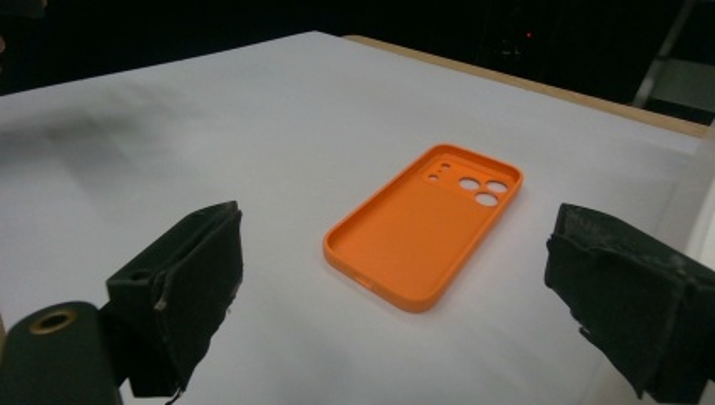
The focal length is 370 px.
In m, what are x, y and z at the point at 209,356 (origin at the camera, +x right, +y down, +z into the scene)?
(-0.070, 0.073, 0.172)

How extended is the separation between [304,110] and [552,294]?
0.949ft

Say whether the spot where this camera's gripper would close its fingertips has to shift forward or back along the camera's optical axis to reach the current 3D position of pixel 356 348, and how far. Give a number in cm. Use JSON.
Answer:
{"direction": "forward", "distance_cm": 6.4}

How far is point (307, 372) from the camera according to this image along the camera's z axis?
0.17 meters

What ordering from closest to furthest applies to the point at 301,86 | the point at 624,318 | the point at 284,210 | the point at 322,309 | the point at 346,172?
the point at 624,318 → the point at 322,309 → the point at 284,210 → the point at 346,172 → the point at 301,86

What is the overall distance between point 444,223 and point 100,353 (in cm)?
21.5

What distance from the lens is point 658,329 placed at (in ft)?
0.20

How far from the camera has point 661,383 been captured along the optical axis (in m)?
0.06

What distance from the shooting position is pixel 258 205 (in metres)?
0.26

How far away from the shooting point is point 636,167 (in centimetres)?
30.2

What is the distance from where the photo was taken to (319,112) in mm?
386

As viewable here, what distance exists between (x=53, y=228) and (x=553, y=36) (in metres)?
1.75

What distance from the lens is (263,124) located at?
0.36 meters

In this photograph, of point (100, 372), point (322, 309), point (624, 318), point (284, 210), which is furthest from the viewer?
point (284, 210)

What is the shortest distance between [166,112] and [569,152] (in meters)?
0.40

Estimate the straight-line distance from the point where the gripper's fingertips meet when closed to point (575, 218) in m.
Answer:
0.05

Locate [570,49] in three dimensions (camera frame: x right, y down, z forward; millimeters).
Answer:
(869, -617, 1478)

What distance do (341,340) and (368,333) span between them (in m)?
0.01

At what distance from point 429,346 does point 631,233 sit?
123 mm

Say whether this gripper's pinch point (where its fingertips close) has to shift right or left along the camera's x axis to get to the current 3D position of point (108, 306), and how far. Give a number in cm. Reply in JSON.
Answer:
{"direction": "left", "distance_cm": 4.9}

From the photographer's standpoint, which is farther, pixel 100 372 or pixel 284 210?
pixel 284 210

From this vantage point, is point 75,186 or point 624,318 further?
point 75,186

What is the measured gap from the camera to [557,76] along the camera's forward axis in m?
1.55

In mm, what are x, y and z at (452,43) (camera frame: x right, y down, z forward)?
(403, -668, 1539)

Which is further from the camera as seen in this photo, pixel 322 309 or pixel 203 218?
pixel 322 309

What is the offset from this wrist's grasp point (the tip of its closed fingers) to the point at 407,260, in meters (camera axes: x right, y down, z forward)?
(0.021, 0.029, 0.106)

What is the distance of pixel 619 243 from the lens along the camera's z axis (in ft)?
0.23
